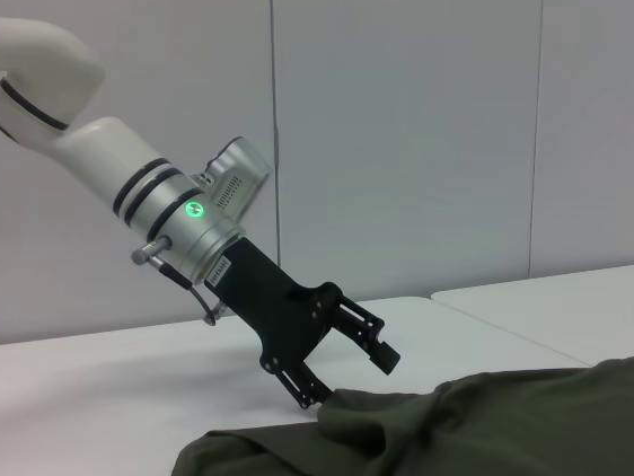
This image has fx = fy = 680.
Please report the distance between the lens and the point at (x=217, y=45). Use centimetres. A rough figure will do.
80 cm or so.
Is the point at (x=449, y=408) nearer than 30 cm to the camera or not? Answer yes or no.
no
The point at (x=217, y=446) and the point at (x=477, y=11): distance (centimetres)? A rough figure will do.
About 69 cm apart.
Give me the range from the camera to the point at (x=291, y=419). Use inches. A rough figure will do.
Around 22 in.
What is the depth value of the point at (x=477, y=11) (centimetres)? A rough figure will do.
Approximately 91 cm.
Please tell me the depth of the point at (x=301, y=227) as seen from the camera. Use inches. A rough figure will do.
Approximately 35 in.
